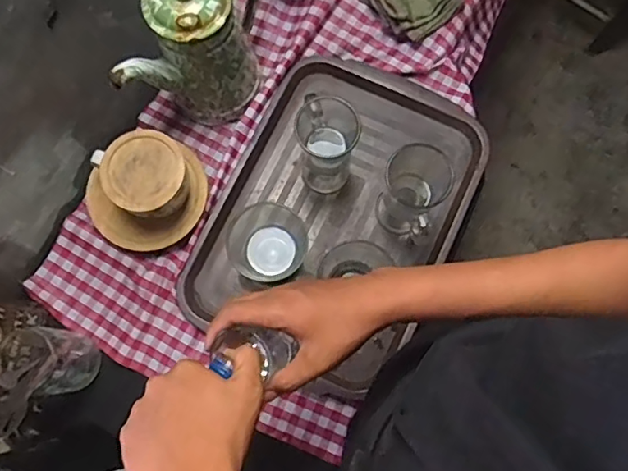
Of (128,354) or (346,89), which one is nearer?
(128,354)

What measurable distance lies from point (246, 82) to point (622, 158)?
1317 millimetres

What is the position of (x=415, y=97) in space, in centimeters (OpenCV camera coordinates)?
(14.5, -19.7, 78.1)

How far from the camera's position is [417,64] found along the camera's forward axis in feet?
2.56

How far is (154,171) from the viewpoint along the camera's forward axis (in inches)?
25.65

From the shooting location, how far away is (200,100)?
2.362ft

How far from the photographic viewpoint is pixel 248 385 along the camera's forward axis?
39.7 cm

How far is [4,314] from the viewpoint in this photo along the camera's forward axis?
65.4 cm

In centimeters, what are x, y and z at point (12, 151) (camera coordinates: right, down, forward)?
(-33.4, -9.3, 60.6)

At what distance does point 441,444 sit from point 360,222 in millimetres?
438

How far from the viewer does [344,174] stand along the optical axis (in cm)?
76.6

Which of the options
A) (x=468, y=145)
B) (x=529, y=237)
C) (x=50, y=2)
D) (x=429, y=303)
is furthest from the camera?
(x=529, y=237)

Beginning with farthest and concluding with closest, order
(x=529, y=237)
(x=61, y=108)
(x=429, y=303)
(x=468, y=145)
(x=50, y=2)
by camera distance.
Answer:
1. (x=529, y=237)
2. (x=468, y=145)
3. (x=61, y=108)
4. (x=50, y=2)
5. (x=429, y=303)

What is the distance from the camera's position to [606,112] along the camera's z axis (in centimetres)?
164.8

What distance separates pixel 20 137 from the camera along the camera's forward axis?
60.8cm

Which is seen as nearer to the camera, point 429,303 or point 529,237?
point 429,303

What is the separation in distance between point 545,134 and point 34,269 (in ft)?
4.68

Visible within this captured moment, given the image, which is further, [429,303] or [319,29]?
[319,29]

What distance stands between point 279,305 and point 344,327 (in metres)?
0.06

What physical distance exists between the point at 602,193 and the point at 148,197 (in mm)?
1384

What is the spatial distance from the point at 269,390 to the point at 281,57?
0.52 metres

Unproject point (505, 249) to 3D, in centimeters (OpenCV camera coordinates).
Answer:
(53.6, 4.0, 153.3)

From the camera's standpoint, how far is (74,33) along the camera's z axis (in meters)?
0.60
